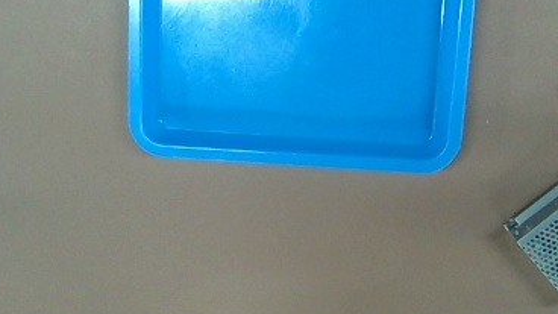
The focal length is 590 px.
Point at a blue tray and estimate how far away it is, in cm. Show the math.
Location: (304, 17)
Endpoints: (130, 17), (470, 36)
Span in pixels = √((470 − 130)² + (36 − 17)²) = 341 px
Real span ≈ 33.4 cm
Distance from the camera = focal length × real span / span in pixels = 590 × 33.4 / 341 = 57.8 cm
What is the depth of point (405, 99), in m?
0.607
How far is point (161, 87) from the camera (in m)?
0.610
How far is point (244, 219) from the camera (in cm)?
63.7
